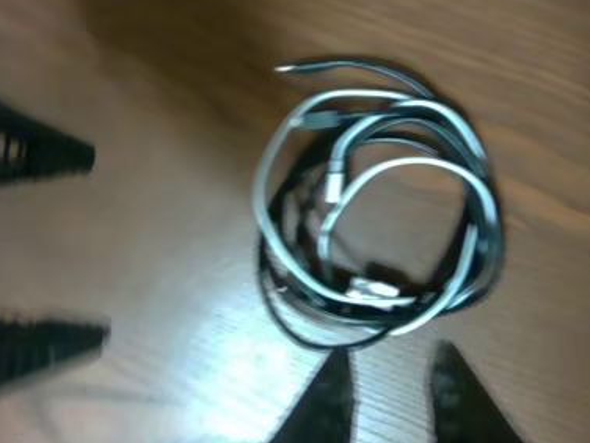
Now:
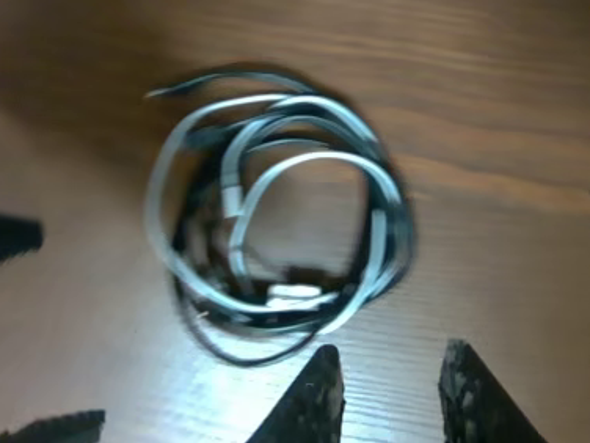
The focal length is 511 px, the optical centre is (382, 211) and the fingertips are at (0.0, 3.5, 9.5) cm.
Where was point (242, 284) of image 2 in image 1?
[324, 269]
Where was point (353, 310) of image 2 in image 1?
[426, 319]
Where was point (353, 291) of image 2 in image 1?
[431, 301]
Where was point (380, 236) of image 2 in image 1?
[468, 252]
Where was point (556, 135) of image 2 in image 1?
out of view
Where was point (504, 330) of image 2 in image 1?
[570, 374]
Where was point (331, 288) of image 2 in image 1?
[411, 292]
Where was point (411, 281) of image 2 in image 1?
[487, 304]
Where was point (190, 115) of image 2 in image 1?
[313, 97]
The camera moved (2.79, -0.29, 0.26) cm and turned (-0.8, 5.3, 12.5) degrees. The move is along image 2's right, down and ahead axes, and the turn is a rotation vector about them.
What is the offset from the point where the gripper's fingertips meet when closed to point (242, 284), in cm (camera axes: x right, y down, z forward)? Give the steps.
In image 1: (324, 269)
Lens distortion: small
Without the rotation = (324, 269) rotated by (0.8, -5.3, -12.5) degrees = (289, 279)
Disparity in x = 289 - 242 = 47 px
Pixels from centre = 289 - 382 = -93 px
Depth = (focal length * move right - pixels from centre * move ahead) / disparity = (511 * 2.79 - (-93) * 0.26) / 47 = (1425.69 - (-24.18)) / 47 = 1449.87 / 47 = 30.8 cm
Right of the camera = (x - centre x) * depth / focal length = (242 - 382) * 30.8 / 511 = -8.4 cm
Down from the camera = (y - centre y) * depth / focal length = (284 - 211) * 30.8 / 511 = 4.4 cm
From the fingertips = (right, down, depth) - fingertips = (-8.4, 4.4, 30.8) - (0.0, 3.5, 9.5) = (-8.4, 0.9, 21.3) cm
Between the fingers? no
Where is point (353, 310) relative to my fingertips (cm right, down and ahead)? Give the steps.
In image 1: (426, 319)
Lens distortion: small
Without the rotation = (426, 319) rotated by (0.8, -5.3, -12.5) degrees = (400, 304)
Disparity in x = 400 - 353 = 47 px
Pixels from centre = 400 - 382 = 18 px
Depth = (focal length * move right - pixels from centre * move ahead) / disparity = (511 * 2.79 - 18 * 0.26) / 47 = (1425.69 - 4.68) / 47 = 1421.01 / 47 = 30.2 cm
Right of the camera = (x - centre x) * depth / focal length = (353 - 382) * 30.2 / 511 = -1.7 cm
Down from the camera = (y - centre y) * depth / focal length = (310 - 211) * 30.2 / 511 = 5.9 cm
From the fingertips = (right, down, depth) - fingertips = (-1.7, 5.9, 30.2) - (0.0, 3.5, 9.5) = (-1.7, 2.4, 20.7) cm
Between the fingers? no
